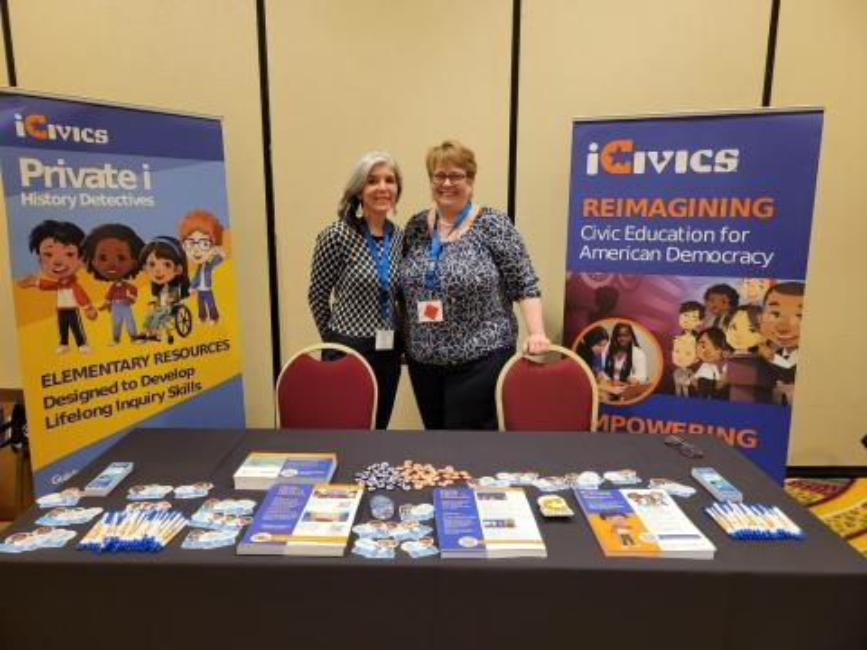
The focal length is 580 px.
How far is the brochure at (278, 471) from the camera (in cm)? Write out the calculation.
Opposite edges: (235, 471), (335, 472)
True size ~ 25.9 cm
Size in pixels = sqrt((335 - 235)**2 + (472 - 471)**2) = 100 px
Distance = focal length * true size / size in pixels = 580 * 25.9 / 100 = 150.2 cm
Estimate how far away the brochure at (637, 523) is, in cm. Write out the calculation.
Opposite edges: (575, 491), (713, 556)
True size ~ 33.1 cm
Size in pixels = sqrt((713 - 575)**2 + (556 - 491)**2) = 153 px
Distance = focal length * true size / size in pixels = 580 * 33.1 / 153 = 125.5 cm
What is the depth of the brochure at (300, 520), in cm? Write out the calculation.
Opposite edges: (238, 554), (362, 487)
True size ~ 30.8 cm
Size in pixels = sqrt((362 - 238)**2 + (554 - 487)**2) = 141 px
Distance = focal length * true size / size in pixels = 580 * 30.8 / 141 = 126.7 cm
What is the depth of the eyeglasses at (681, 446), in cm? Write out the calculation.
Opposite edges: (666, 436), (702, 458)
True size ~ 12.4 cm
Size in pixels = sqrt((702 - 666)**2 + (458 - 436)**2) = 42 px
Distance = focal length * true size / size in pixels = 580 * 12.4 / 42 = 171.2 cm
